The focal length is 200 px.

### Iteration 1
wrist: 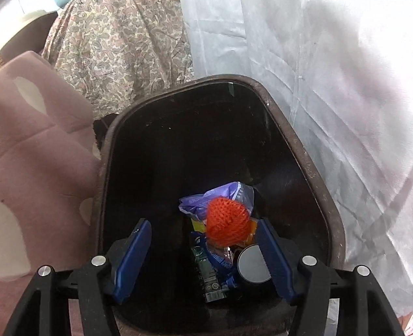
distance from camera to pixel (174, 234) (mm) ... 390
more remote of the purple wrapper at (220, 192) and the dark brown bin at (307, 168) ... purple wrapper
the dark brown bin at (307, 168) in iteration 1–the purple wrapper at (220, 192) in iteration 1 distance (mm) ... 219

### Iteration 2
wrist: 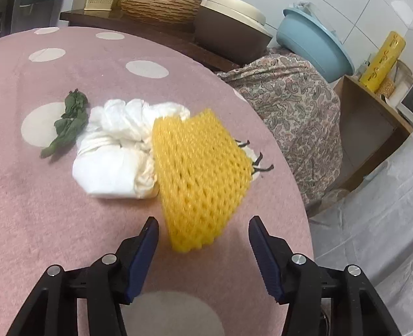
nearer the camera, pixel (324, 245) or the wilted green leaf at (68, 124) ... wilted green leaf at (68, 124)
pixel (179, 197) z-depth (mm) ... 117
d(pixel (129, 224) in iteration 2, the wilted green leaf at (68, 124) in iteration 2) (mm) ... 104
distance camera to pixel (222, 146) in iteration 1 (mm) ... 346
